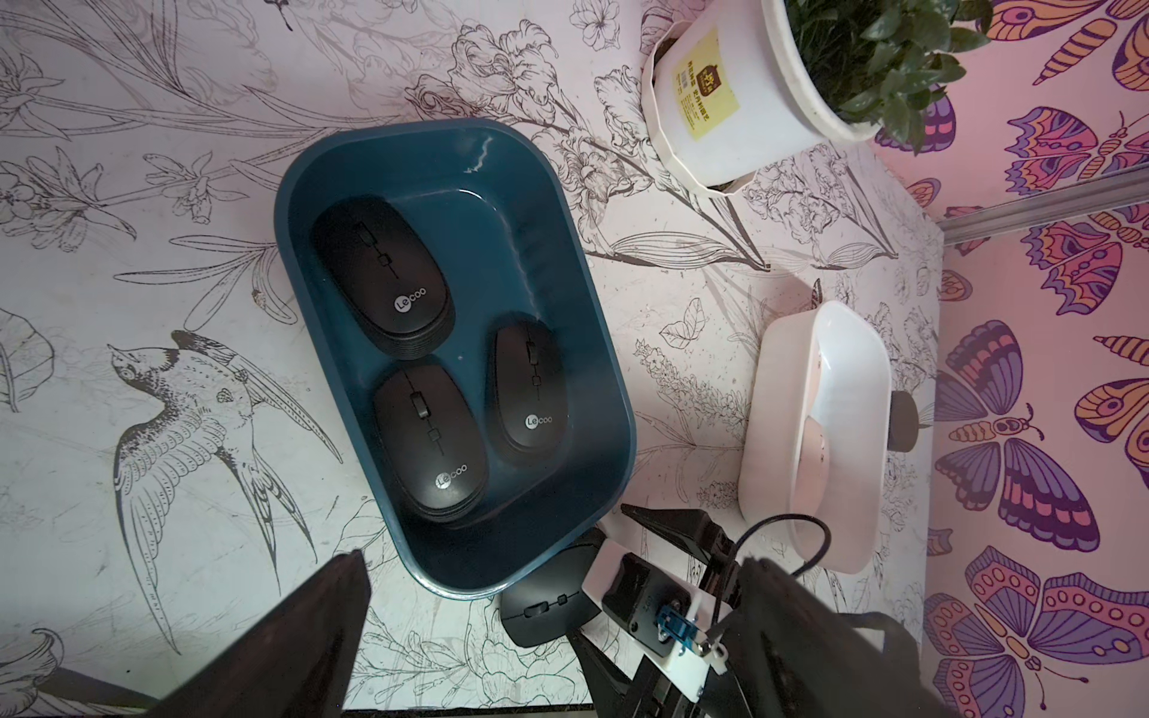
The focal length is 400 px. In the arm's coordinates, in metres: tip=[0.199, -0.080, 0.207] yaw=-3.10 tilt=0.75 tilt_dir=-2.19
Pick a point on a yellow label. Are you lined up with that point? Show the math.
Yellow label: pixel (708, 103)
Spot straight below the gripper: (416, 469)
Offset right in the image ≈ 0.216 m
Offset up in the image ≈ 0.268 m
Image right, in the arm's axes = (cos(yaw), sin(yaw)) = (cos(-3.10), sin(-3.10)) = (-0.999, -0.042)
Image up, in the arm's axes = (-sin(yaw), cos(yaw)) = (0.042, -0.999)
Move = offset right × image right + offset up × image up = 0.216 × (-0.999, -0.042) + 0.268 × (0.042, -0.999) = (-0.205, -0.277) m
Goal = tip + move = (0.199, -0.080) + (-0.205, -0.277) = (-0.006, -0.357) m
Length of the move = √((-0.205)² + (-0.277)²) = 0.345 m
Lined up (within 0.02 m)? 0.345 ≥ 0.02, so no
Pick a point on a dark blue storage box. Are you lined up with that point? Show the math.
Dark blue storage box: pixel (464, 175)
Spot straight below the gripper: (416, 469)
Offset right in the image ≈ 0.029 m
Offset up in the image ≈ 0.186 m
Image right, in the arm's axes = (cos(yaw), sin(yaw)) = (cos(-3.10), sin(-3.10)) = (-0.999, -0.042)
Image up, in the arm's axes = (-sin(yaw), cos(yaw)) = (0.042, -0.999)
Move = offset right × image right + offset up × image up = 0.029 × (-0.999, -0.042) + 0.186 × (0.042, -0.999) = (-0.021, -0.187) m
Goal = tip + move = (0.199, -0.080) + (-0.021, -0.187) = (0.178, -0.267) m
Length of the move = √((-0.021)² + (-0.187)²) = 0.188 m
Lined up (within 0.02 m)? 0.188 ≥ 0.02, so no
